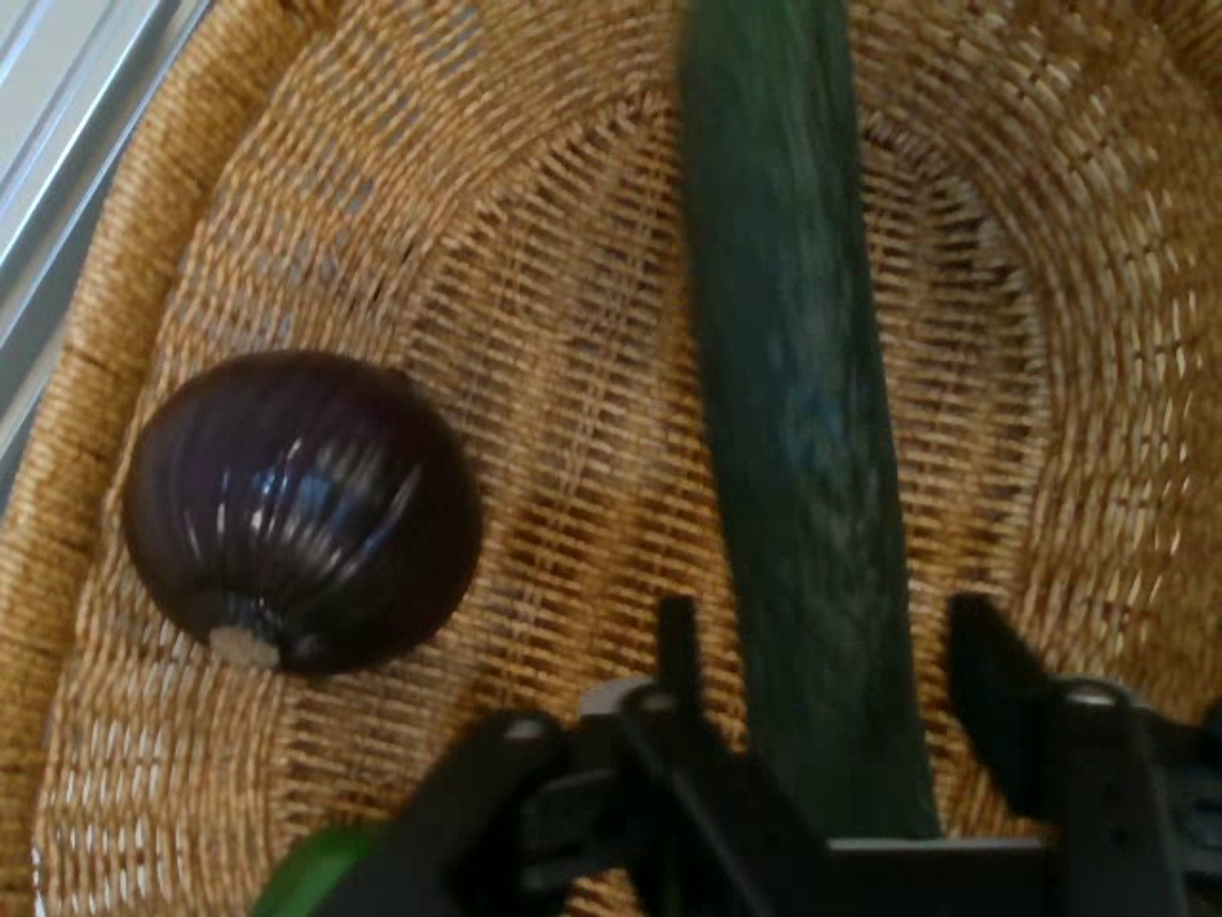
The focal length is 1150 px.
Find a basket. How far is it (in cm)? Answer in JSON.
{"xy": [537, 287], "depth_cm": 31.6}
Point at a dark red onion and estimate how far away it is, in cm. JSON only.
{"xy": [296, 505], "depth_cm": 24.4}
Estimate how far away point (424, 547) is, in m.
0.26
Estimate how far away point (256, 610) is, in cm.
25.0
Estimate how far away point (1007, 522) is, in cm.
27.8
